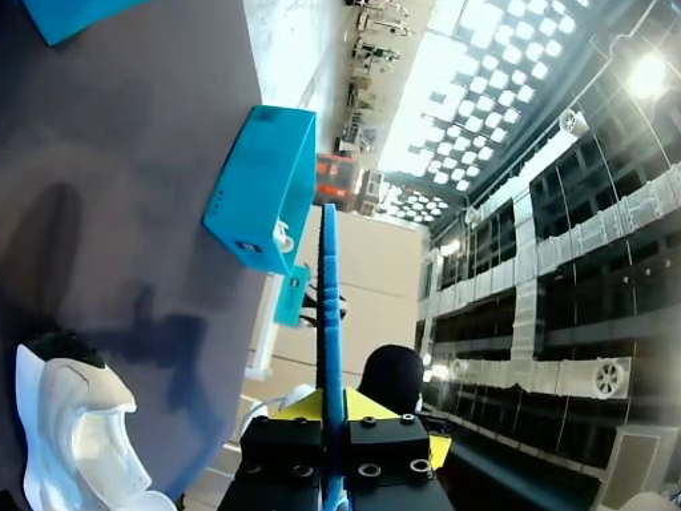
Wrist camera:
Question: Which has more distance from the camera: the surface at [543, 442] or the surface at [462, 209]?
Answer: That would be the surface at [462, 209].

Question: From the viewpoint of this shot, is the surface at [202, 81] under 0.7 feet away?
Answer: No.

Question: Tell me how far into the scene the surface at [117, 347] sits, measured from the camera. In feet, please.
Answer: I'd estimate 0.9 feet.

